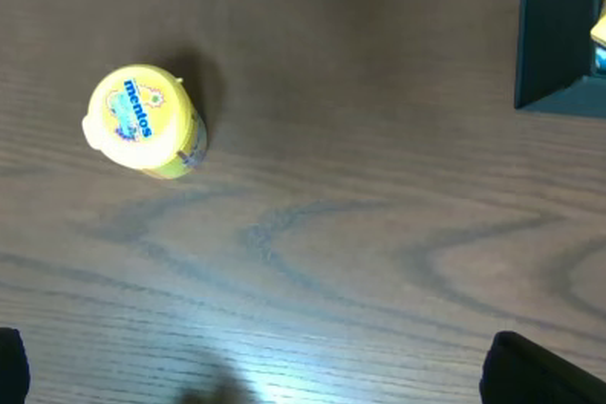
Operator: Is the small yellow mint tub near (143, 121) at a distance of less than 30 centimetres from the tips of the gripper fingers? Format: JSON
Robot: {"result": true}
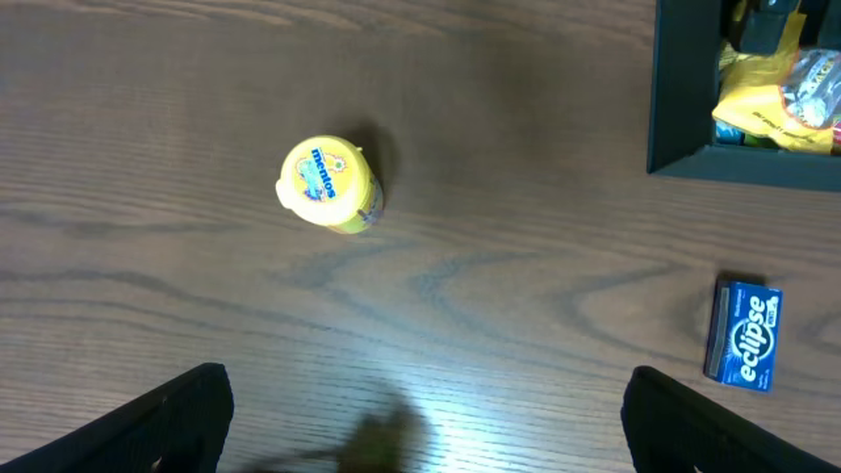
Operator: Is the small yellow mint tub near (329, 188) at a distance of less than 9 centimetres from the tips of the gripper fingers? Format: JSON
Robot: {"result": false}
